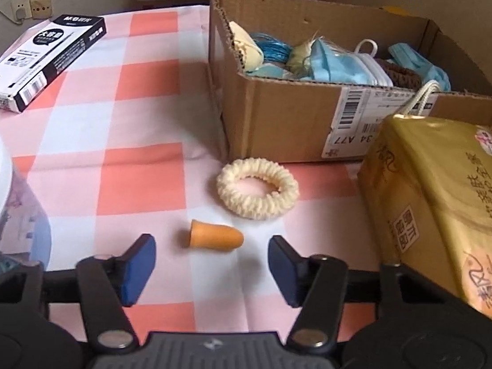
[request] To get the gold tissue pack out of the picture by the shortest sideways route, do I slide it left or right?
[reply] right
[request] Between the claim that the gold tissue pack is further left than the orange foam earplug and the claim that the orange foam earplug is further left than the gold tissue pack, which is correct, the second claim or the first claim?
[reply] the second claim
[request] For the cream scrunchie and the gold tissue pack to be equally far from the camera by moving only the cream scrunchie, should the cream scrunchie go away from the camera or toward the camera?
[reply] toward the camera
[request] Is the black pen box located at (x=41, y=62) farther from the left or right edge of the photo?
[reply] right
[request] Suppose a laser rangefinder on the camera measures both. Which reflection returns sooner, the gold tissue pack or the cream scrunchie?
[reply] the gold tissue pack
